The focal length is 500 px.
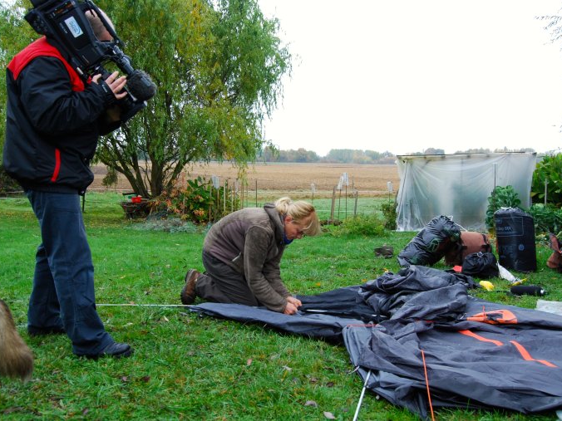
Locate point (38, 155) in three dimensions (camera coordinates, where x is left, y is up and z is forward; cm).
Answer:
(142, 32, 299)

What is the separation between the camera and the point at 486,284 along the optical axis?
5774 mm

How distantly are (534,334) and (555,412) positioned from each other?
45.1 inches

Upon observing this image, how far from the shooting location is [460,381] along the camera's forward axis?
8.99 ft

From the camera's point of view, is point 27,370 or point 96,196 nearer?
point 27,370

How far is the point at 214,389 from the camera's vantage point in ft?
9.70

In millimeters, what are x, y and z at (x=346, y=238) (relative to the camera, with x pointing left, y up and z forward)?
(-1410, -610, 10851)

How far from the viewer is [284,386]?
3.00m

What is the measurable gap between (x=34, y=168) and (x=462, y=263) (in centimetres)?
567

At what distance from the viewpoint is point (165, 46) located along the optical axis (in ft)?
48.2

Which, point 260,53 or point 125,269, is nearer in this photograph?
point 125,269

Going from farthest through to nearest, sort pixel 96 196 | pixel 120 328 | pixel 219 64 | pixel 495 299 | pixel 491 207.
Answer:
pixel 96 196, pixel 219 64, pixel 491 207, pixel 495 299, pixel 120 328

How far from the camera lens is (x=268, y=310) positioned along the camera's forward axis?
423cm

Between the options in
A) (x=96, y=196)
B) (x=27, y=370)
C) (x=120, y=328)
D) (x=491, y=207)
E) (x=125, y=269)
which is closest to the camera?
(x=27, y=370)

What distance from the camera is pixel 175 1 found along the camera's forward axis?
48.2 feet

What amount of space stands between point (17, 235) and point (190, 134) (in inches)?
221

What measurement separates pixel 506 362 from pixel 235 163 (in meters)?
13.8

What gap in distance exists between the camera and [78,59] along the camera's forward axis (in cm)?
306

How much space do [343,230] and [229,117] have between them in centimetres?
599

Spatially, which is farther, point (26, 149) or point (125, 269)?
point (125, 269)

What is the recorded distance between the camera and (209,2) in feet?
54.8

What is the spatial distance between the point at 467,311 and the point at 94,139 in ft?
10.3

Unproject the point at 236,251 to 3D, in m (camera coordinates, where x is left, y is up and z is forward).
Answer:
(0.39, -0.36, 4.47)
